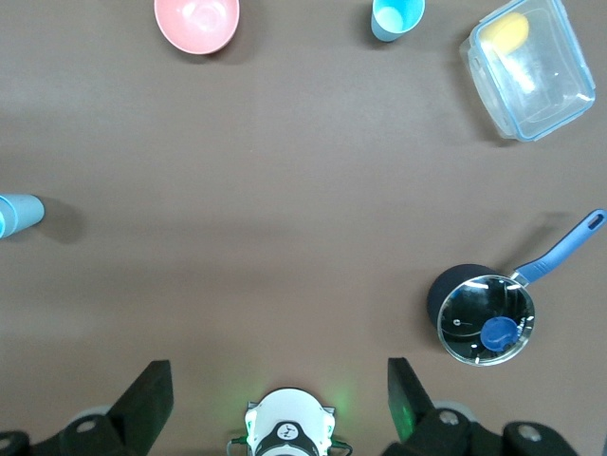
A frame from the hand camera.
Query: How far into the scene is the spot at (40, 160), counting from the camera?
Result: Somewhere near 682 mm.
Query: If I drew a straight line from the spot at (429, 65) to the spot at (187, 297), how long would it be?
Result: It comes to 623 mm.
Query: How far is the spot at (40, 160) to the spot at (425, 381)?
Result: Looks like 870 mm.
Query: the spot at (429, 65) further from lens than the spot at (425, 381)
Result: No.
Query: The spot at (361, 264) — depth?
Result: Roughly 706 mm.
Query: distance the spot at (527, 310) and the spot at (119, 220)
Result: It comes to 764 mm.
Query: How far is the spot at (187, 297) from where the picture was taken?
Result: 731 mm from the camera.
